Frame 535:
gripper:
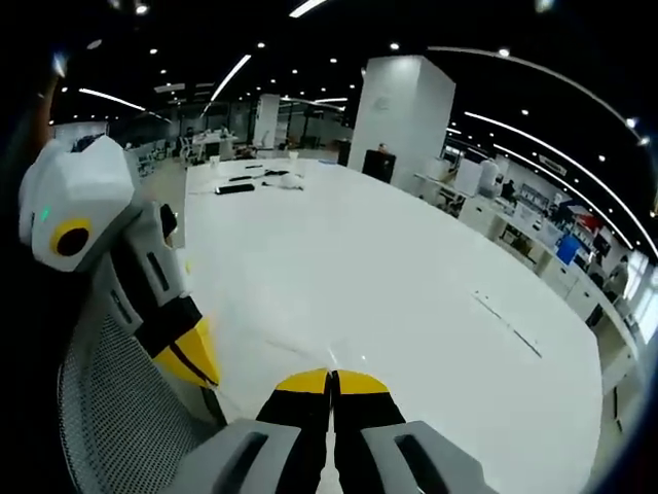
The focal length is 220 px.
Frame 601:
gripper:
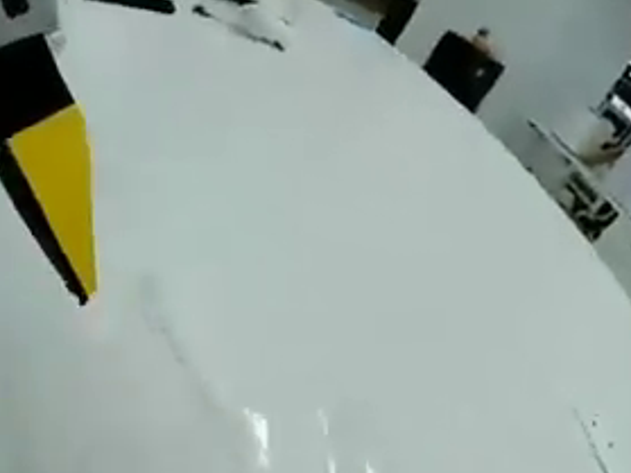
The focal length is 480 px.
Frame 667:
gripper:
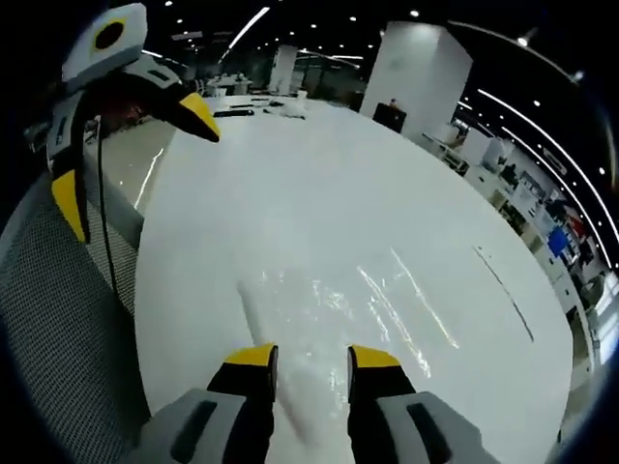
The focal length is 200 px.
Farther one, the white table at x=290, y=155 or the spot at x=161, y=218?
The white table at x=290, y=155.
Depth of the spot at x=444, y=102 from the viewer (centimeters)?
The camera is 166.4cm from the spot at x=444, y=102.
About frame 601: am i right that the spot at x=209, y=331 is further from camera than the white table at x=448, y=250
No.
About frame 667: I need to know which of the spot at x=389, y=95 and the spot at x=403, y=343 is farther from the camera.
The spot at x=389, y=95, by depth.
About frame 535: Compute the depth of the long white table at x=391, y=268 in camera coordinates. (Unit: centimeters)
It's 50.8cm away.
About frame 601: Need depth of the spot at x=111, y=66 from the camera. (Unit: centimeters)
Approximately 49.6cm.
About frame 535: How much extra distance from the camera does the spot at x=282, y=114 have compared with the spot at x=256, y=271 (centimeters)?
Around 438.3cm deeper.
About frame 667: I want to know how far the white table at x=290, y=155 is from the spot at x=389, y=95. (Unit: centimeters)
It comes to 250.2cm.
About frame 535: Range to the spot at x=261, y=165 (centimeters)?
It's roughly 126.4cm from the lens.
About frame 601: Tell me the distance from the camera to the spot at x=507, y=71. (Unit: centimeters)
Around 226.9cm.
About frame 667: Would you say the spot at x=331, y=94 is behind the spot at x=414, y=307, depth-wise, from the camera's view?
Yes.
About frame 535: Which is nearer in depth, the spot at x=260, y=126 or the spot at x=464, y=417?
It looks like the spot at x=464, y=417 is nearer.
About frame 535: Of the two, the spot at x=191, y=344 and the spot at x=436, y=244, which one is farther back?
The spot at x=436, y=244 lies farther out.
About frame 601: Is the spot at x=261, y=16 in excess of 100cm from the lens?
No.
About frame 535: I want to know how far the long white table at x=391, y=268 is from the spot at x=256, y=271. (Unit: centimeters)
Estimated: 30.8cm.
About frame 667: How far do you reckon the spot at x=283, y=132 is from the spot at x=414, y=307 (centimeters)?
That's roughly 56.9cm.
